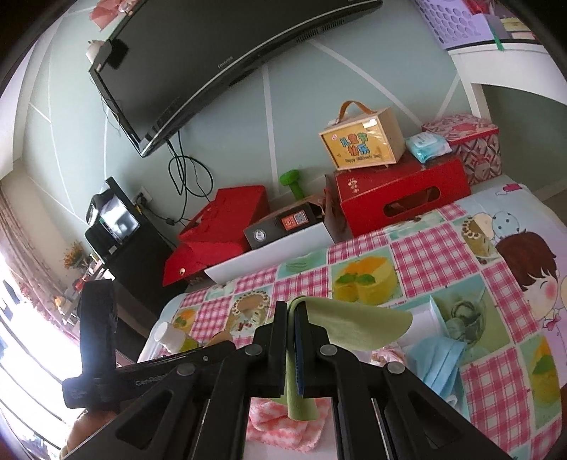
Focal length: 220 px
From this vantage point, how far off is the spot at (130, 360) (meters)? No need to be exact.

0.67 m

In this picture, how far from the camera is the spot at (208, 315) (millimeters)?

504 mm

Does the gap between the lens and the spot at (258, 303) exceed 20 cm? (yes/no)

yes

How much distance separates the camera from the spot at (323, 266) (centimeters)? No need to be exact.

42 cm

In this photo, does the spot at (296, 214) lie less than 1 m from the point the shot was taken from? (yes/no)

yes

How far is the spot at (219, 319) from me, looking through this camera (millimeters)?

472 mm

